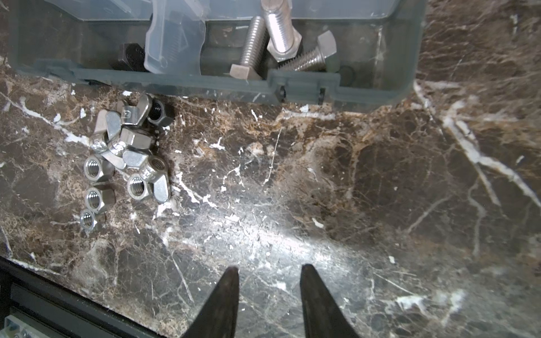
What's the depth to the point at (393, 237)? [cm]
14.1 centimetres from the camera.
What's the depth to the point at (323, 108)? [cm]
14.9 centimetres from the camera.
What's the depth to the point at (147, 180)? [cm]
17.3 centimetres from the camera.
